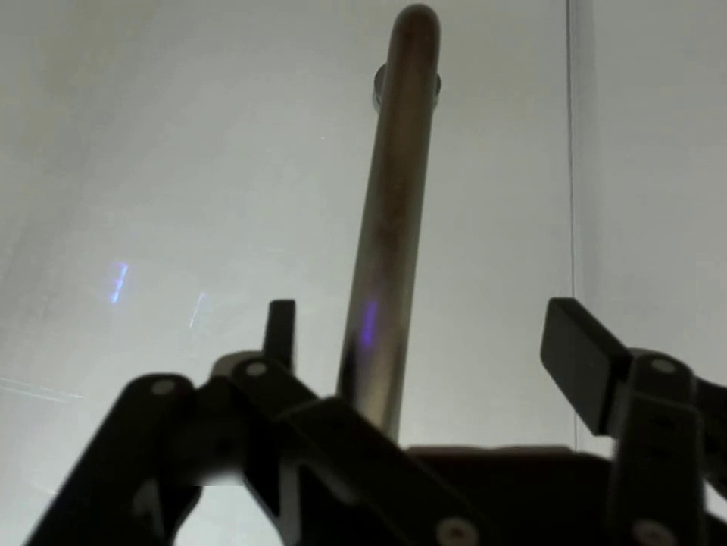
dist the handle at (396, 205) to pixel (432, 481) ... 11.1 cm.
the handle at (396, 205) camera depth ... 17.8 cm.
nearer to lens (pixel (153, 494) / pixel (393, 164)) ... Pixel (153, 494).
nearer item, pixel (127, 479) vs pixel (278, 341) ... Pixel (127, 479).
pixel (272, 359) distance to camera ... 12.5 cm.
